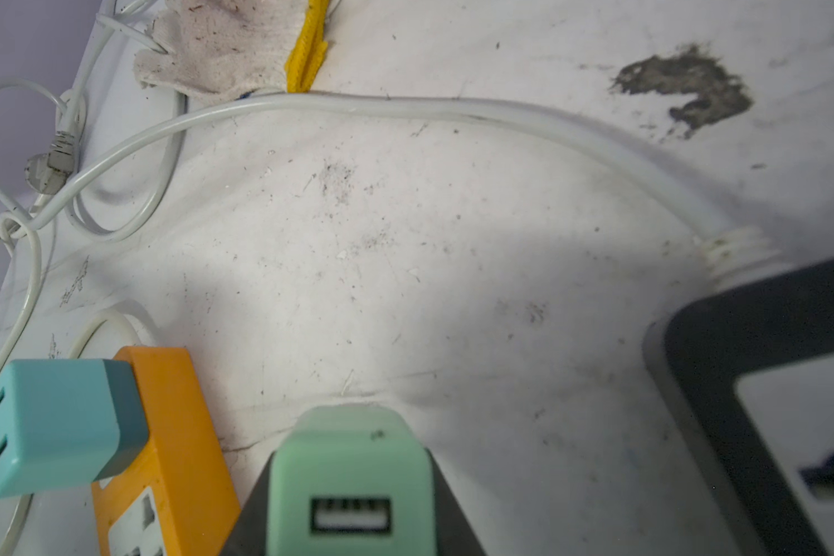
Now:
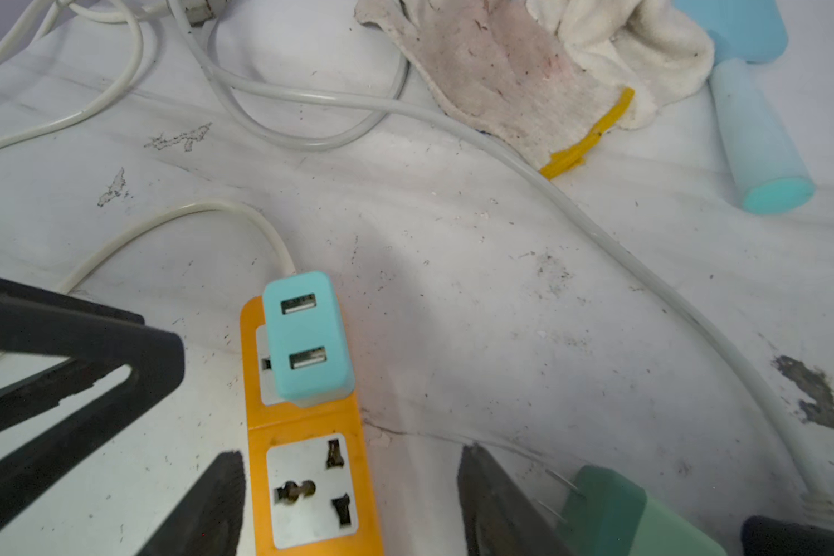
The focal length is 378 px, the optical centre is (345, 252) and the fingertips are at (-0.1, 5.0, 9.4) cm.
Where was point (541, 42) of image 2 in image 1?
out of view
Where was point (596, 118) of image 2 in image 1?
out of view
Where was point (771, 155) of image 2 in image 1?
out of view
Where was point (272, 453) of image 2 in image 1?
[111, 533]
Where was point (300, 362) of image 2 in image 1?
out of view
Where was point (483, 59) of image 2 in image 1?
[209, 34]
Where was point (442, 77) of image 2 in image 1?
[198, 78]
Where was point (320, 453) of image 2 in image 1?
[138, 515]
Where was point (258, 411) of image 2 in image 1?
[99, 497]
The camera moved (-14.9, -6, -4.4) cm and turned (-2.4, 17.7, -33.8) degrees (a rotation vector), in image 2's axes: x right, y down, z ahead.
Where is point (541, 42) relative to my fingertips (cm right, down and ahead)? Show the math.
Same point in image 1: out of view, so can't triangulate
Estimated depth ~ 24.3 cm
Right of the camera ~ 12.6 cm
Down from the camera ~ -12.7 cm
Offset = (right, down, depth) - fingertips = (12.6, -12.7, 24.3) - (-0.1, 5.0, 9.4) = (12.7, -17.7, 14.9) cm
Would the fingertips close on that exact spot? no
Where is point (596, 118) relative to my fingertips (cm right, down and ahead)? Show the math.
Same point in image 1: out of view, so can't triangulate
Estimated depth ~ 22.6 cm
Right of the camera ~ 15.0 cm
Down from the camera ~ -7.5 cm
Offset = (right, down, depth) - fingertips = (15.0, -7.5, 22.6) - (-0.1, 5.0, 9.4) = (15.1, -12.5, 13.2) cm
Would the fingertips close on that exact spot? no
